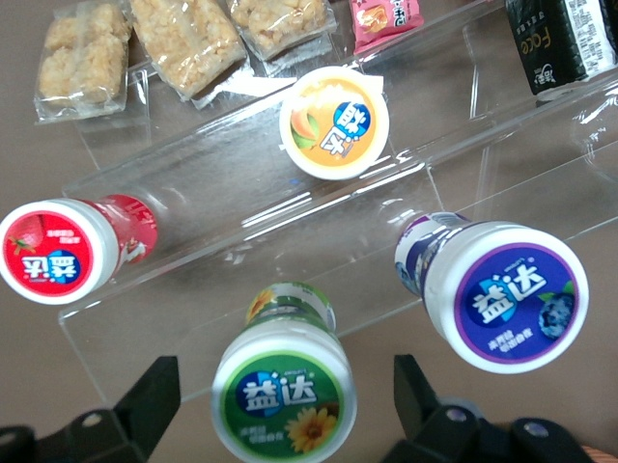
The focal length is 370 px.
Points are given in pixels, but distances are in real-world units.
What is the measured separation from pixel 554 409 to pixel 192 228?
42.2cm

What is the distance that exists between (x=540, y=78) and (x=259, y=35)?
0.202 metres

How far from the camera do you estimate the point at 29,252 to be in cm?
18.8

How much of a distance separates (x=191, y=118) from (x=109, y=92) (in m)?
0.072

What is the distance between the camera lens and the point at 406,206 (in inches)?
8.41

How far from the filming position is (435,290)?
0.457ft

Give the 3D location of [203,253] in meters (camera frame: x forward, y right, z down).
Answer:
(0.218, -0.064, 0.012)

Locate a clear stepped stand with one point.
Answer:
[241, 207]

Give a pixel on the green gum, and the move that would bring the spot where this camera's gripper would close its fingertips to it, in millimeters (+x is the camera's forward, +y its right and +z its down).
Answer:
[284, 388], offset (-21, -1, 3)

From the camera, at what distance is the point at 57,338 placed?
0.373 meters

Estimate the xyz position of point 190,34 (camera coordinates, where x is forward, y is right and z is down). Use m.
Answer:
(0.294, -0.098, -0.158)

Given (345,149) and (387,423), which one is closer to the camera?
(345,149)

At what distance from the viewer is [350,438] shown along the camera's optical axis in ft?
1.292

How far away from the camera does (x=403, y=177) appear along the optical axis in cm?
21.1

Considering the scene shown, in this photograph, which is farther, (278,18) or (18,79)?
(18,79)

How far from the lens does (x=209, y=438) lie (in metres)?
0.391

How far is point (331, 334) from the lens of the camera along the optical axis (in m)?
0.153

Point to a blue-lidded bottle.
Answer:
(507, 297)

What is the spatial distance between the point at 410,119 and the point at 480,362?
0.865 feet

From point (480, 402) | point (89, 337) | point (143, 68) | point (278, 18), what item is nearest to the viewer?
point (89, 337)
